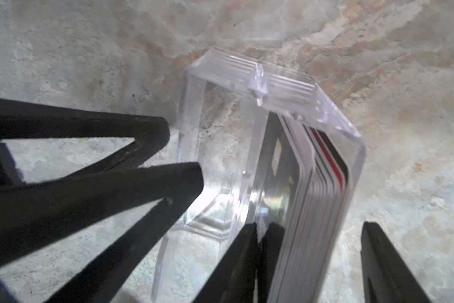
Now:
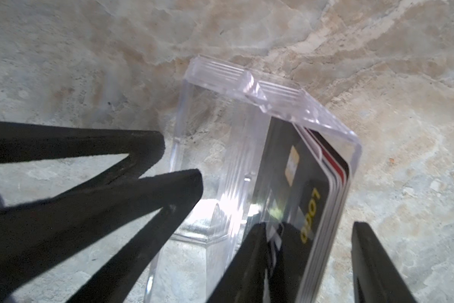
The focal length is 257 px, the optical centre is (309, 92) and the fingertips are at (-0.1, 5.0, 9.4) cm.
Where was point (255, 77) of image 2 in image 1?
[268, 71]
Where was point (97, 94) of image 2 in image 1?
[123, 86]
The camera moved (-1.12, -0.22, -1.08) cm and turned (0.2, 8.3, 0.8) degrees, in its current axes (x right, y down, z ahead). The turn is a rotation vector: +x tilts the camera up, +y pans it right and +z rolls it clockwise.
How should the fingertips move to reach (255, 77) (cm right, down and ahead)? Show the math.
Same point in image 1: (268, 71)
Lens distortion: small
Corrected for the turn = (268, 71) rotated by (-0.2, -8.3, -0.8) degrees = (228, 72)
Disparity in x = 228 - 255 = -27 px
Pixels from centre = 228 - 309 = -81 px
Depth = (focal length * move right - pixels from centre * move ahead) / disparity = (257 * (-1.12) - (-81) * (-1.08)) / (-27) = (-287.84 - 87.48) / (-27) = -375.32 / (-27) = 13.9 cm
Right of the camera = (x - centre x) * depth / focal length = (255 - 309) * 13.9 / 257 = -2.9 cm
Down from the camera = (y - centre y) * depth / focal length = (77 - 92) * 13.9 / 257 = -0.8 cm
Offset = (right, down, depth) - fingertips = (-2.9, -0.8, 13.9) - (-0.1, 5.0, 9.4) = (-2.8, -5.8, 4.5) cm
Between the fingers? no
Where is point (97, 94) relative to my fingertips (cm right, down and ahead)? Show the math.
Same point in image 1: (123, 86)
Lens distortion: small
Corrected for the turn = (123, 86) rotated by (-0.2, -8.3, -0.8) degrees = (59, 89)
Disparity in x = 59 - 97 = -38 px
Pixels from centre = 59 - 309 = -250 px
Depth = (focal length * move right - pixels from centre * move ahead) / disparity = (257 * (-1.12) - (-250) * (-1.08)) / (-38) = (-287.84 - 270) / (-38) = -557.84 / (-38) = 14.7 cm
Right of the camera = (x - centre x) * depth / focal length = (97 - 309) * 14.7 / 257 = -12.1 cm
Down from the camera = (y - centre y) * depth / focal length = (94 - 92) * 14.7 / 257 = 0.1 cm
Offset = (right, down, depth) - fingertips = (-12.1, 0.1, 14.7) - (-0.1, 5.0, 9.4) = (-12.0, -4.9, 5.3) cm
Between the fingers? no
